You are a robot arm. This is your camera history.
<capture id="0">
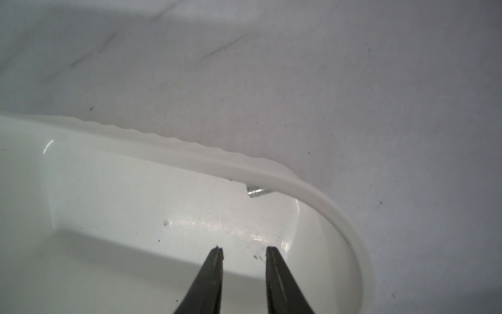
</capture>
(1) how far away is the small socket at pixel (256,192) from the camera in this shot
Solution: 5.2 inches
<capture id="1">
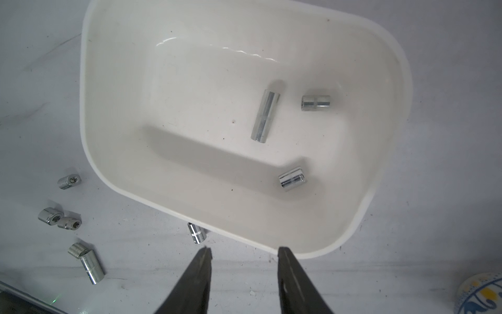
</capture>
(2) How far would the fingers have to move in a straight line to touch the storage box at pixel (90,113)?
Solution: 7.1 inches
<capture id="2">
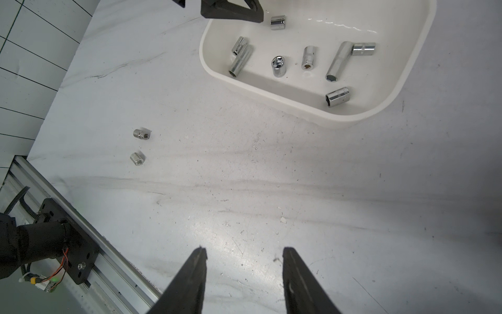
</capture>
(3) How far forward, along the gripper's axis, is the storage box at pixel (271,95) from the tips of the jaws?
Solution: 5.8 inches
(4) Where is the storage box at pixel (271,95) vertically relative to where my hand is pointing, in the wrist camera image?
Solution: 2.2 inches up
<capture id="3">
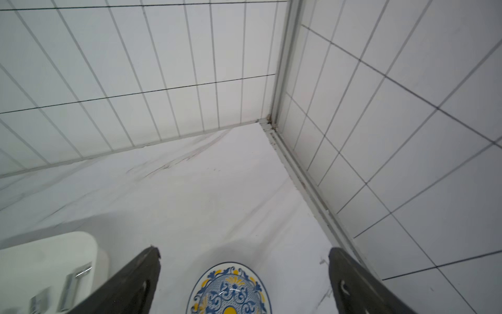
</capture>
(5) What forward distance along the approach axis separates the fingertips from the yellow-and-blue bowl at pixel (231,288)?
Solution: 4.0 inches
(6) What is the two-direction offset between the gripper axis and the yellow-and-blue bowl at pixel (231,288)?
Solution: 0.9 inches to the left, then 8.3 inches down
